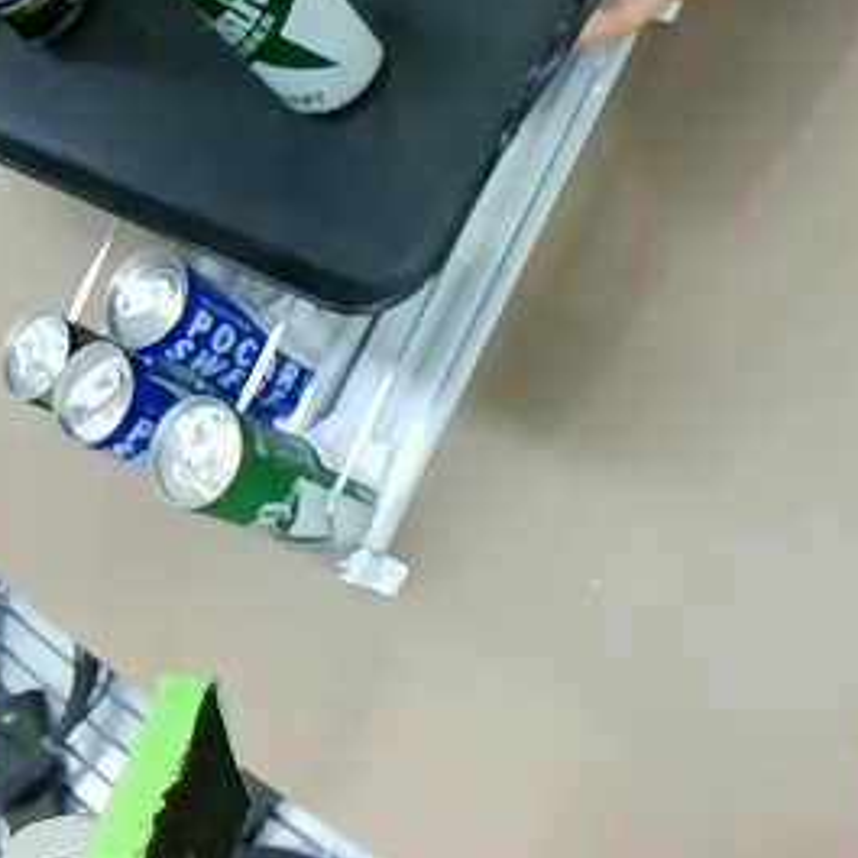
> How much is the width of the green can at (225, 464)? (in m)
0.046
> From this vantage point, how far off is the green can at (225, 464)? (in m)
0.504
